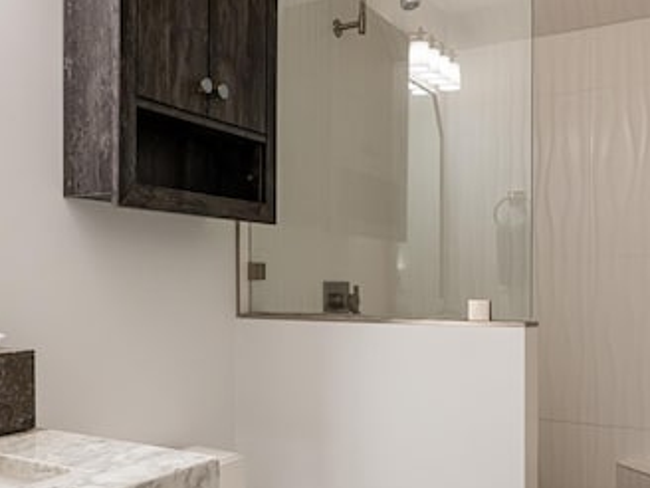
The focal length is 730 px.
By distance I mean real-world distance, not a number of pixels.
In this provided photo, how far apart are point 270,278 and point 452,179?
2.06 ft

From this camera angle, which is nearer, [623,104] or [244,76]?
[244,76]

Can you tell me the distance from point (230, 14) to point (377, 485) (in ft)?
4.24

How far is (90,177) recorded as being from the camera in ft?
5.09

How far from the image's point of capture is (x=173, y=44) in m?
1.64

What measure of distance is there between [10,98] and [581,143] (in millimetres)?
2317

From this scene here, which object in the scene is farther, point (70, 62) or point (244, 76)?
point (244, 76)

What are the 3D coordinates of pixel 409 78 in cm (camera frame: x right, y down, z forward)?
(23, -46, 214)

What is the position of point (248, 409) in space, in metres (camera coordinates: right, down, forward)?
(-0.24, 0.51, 2.22)

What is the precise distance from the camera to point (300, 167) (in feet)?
7.45

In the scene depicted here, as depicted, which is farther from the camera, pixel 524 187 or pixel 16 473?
pixel 524 187

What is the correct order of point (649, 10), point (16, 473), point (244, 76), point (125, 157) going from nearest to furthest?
1. point (16, 473)
2. point (125, 157)
3. point (244, 76)
4. point (649, 10)

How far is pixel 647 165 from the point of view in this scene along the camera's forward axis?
299 cm

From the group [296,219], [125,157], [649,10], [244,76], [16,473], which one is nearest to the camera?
[16,473]

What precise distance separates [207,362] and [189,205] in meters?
0.60

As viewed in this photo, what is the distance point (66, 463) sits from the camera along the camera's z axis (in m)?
1.06

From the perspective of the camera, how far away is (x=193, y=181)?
1.91 meters

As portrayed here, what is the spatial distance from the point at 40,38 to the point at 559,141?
2.21 meters

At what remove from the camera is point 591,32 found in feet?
10.1

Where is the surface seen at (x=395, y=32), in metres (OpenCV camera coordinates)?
(0.19, -0.60, 2.18)

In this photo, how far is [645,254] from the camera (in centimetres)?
297

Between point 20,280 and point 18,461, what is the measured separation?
0.51m

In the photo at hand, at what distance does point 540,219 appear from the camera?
3.16 metres
